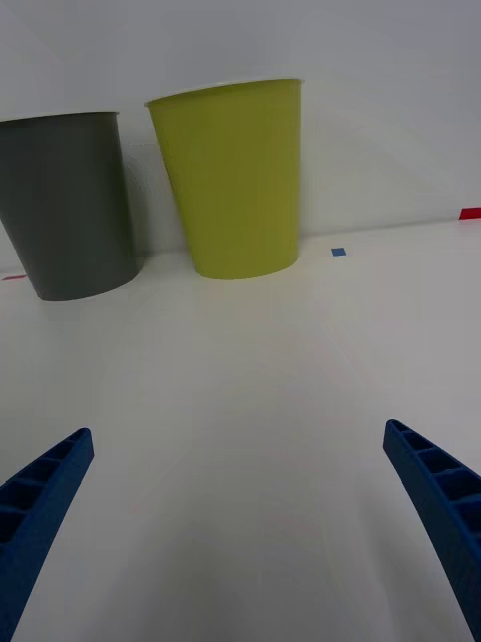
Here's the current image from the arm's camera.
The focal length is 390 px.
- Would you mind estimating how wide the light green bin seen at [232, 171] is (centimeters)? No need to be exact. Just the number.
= 17
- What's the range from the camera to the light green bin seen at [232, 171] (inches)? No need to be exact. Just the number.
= 18
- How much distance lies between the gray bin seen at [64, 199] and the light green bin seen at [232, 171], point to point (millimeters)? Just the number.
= 214
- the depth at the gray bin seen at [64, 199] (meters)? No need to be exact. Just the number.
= 0.49
